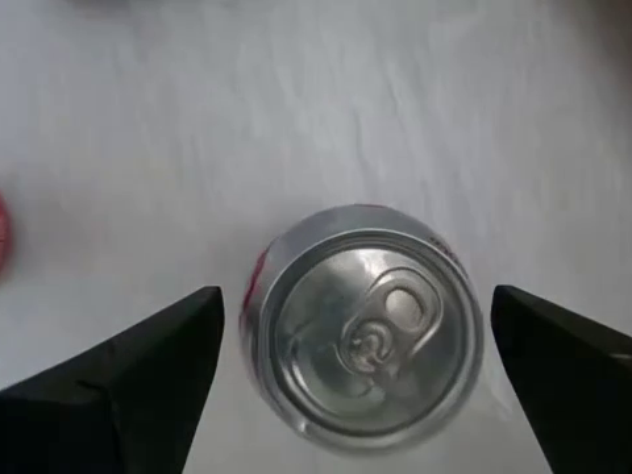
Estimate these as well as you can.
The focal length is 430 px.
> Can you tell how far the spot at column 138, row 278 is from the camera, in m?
About 0.223 meters.
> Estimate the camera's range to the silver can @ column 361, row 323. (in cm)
About 10.5 centimeters.
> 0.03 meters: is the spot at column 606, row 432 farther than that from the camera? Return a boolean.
True
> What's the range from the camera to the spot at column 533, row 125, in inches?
About 9.0 inches.
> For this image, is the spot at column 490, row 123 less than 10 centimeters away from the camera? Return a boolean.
False
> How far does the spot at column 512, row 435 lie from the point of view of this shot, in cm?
About 23.4 centimeters.
